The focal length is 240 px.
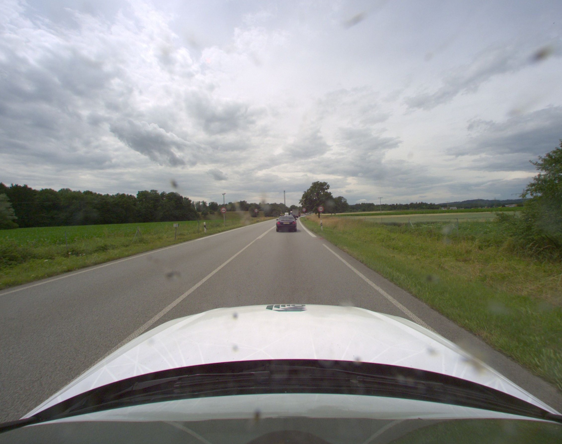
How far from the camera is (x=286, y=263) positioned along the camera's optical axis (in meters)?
7.44

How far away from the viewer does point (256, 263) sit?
24.8 feet

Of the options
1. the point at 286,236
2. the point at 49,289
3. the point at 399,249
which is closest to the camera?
the point at 49,289

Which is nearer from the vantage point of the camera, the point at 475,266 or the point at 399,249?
the point at 475,266

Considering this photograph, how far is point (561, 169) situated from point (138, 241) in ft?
72.6

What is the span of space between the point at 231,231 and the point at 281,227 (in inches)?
209

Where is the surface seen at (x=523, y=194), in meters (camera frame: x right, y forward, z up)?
(7.96, 7.84, 0.88)

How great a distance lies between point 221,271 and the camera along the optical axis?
651 cm

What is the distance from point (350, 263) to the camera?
7.35m

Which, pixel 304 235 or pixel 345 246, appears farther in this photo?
pixel 304 235

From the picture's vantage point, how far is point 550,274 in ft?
20.9

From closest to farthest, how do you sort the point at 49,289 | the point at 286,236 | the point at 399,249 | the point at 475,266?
the point at 49,289
the point at 475,266
the point at 399,249
the point at 286,236

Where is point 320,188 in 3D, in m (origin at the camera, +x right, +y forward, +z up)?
(12.01, 73.66, 10.29)

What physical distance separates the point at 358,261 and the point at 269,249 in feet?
13.7

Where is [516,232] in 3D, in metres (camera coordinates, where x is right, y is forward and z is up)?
(8.62, 8.79, -0.38)

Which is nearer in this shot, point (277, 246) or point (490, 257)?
point (490, 257)

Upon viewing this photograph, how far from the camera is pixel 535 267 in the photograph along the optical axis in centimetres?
695

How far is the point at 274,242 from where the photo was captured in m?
13.2

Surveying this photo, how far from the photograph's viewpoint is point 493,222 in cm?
953

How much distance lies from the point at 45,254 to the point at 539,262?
19.1 m

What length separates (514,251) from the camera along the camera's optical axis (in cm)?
934

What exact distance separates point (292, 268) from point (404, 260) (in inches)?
139

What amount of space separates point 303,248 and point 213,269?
491 cm
